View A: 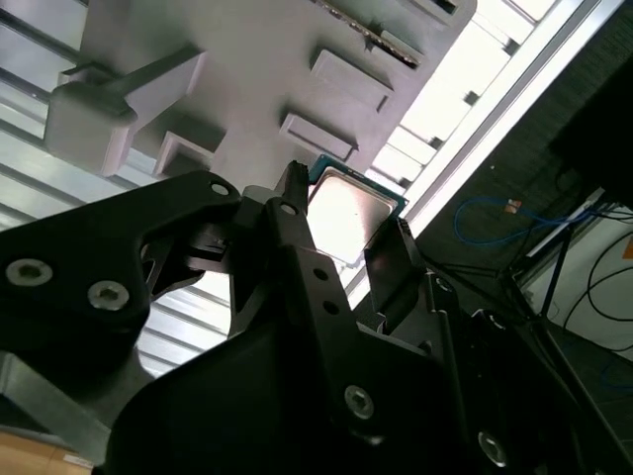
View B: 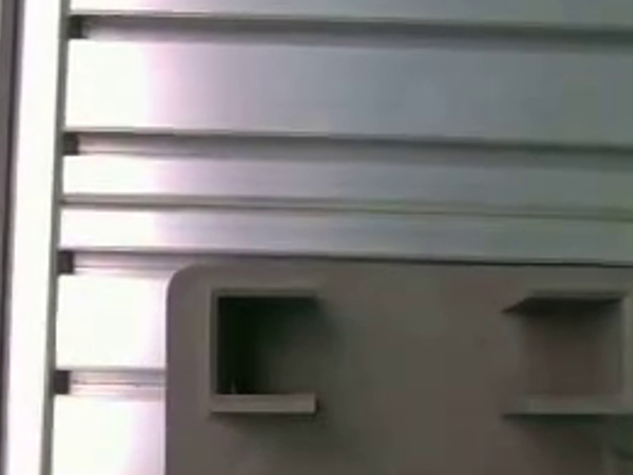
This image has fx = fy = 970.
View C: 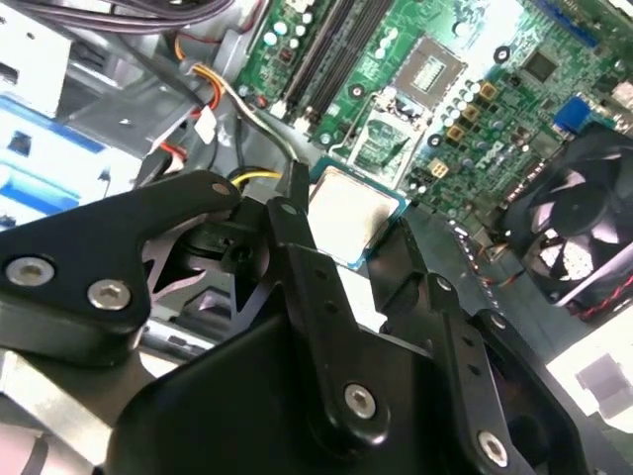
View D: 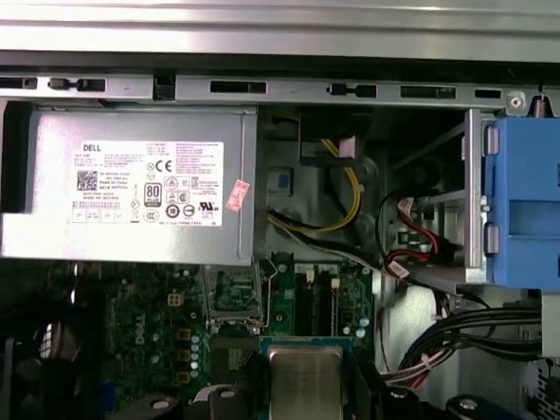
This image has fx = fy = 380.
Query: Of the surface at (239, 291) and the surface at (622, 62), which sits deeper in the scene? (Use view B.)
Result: The surface at (622, 62).
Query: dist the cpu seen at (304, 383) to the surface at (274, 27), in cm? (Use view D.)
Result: Approx. 16.0 cm.
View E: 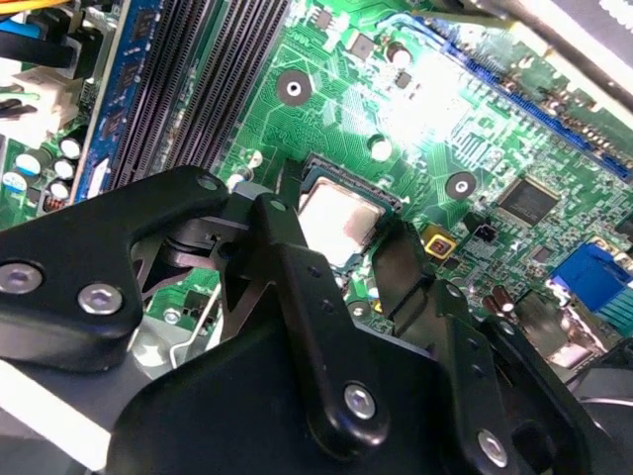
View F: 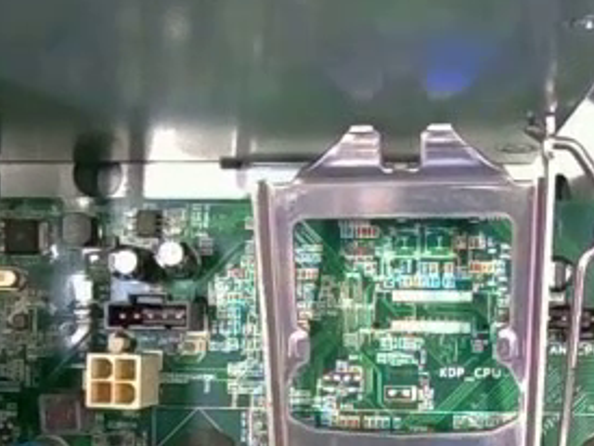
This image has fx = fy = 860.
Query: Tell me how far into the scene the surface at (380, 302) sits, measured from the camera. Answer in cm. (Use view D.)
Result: Approx. 33.3 cm.
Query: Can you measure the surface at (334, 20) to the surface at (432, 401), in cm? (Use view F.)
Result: Approx. 8.4 cm.
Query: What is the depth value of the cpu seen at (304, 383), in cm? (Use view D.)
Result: Approx. 14.6 cm.
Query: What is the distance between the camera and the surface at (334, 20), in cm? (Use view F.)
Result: Approx. 10.0 cm.
